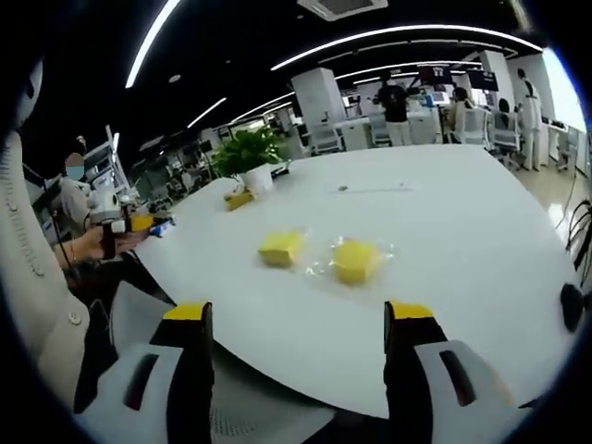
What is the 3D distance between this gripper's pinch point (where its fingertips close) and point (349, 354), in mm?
162

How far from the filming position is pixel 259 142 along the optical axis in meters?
0.85

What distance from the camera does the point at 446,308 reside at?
201 millimetres

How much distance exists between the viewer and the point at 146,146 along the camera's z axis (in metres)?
4.35

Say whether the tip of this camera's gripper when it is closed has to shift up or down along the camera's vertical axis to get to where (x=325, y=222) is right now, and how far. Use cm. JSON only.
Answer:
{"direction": "up", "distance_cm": 4.6}

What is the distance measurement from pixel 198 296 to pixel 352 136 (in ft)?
10.60

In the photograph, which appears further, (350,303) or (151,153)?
(151,153)

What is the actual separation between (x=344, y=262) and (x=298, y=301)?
0.11 meters

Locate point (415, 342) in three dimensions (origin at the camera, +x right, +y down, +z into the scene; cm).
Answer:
(5.1, 5.4, 6.0)

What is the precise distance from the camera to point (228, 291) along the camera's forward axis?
0.40 metres

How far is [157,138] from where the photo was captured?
14.838 feet

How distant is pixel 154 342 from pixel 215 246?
59.9cm

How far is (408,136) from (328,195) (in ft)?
8.47

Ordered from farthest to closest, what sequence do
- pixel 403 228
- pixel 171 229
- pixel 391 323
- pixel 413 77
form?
pixel 413 77 → pixel 171 229 → pixel 403 228 → pixel 391 323

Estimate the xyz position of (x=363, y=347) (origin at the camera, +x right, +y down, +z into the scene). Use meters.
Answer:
(0.089, 0.174, 0.212)

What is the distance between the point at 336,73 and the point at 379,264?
668.3 centimetres

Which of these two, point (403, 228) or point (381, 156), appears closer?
point (403, 228)

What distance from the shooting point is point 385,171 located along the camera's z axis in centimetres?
70.4

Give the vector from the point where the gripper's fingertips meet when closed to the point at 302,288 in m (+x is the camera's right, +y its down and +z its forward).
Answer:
(-0.003, 0.074, 0.222)

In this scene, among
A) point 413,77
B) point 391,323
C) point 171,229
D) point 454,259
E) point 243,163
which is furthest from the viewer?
point 413,77

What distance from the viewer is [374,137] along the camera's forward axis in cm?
289.4

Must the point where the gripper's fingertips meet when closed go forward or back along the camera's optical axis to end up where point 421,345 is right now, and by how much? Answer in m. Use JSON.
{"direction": "back", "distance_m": 0.071}

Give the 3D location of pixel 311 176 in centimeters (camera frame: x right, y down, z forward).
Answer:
(6.8, -21.0, 94.2)

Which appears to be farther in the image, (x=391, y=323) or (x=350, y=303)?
(x=350, y=303)

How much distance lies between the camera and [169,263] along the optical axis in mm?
617

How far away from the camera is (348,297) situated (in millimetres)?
297

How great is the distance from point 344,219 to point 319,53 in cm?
543.2
